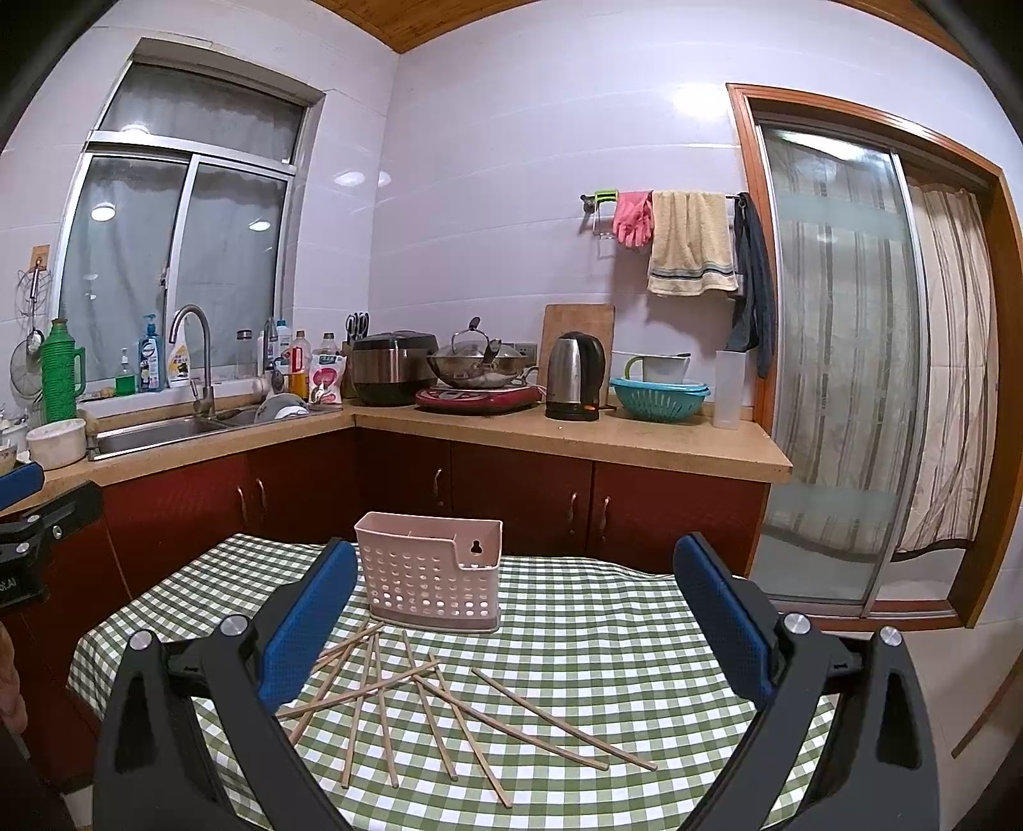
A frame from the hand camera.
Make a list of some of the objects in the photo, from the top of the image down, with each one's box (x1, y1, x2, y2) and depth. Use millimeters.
1. beige towel: [648, 191, 738, 296]; 1040 mm
2. wooden cutting board: [538, 304, 615, 404]; 1277 mm
3. clear plastic container: [235, 329, 257, 378]; 1320 mm
4. silver electric kettle: [545, 331, 605, 421]; 1000 mm
5. clear plastic container: [713, 350, 747, 430]; 923 mm
6. teal plastic basket: [610, 377, 710, 423]; 1014 mm
7. red induction cooker: [415, 385, 542, 415]; 1075 mm
8. pink plastic basket: [355, 512, 503, 632]; 458 mm

